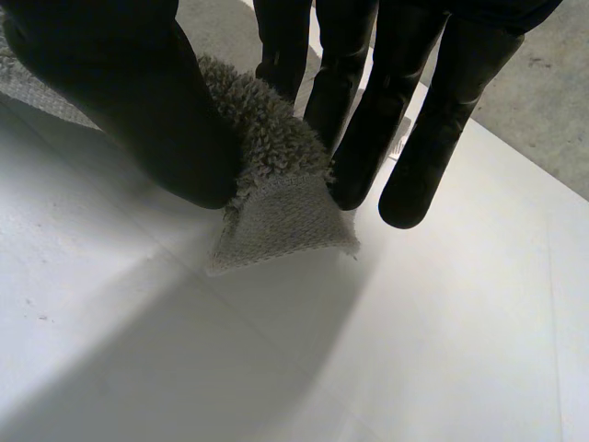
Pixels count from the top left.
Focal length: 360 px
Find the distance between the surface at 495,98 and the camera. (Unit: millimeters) Approximately 542 millimeters.
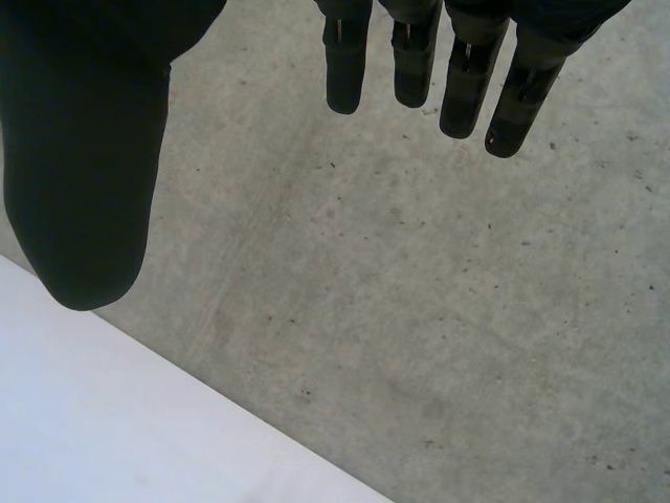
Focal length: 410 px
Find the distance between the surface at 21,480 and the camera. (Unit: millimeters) Approximately 371 millimeters.
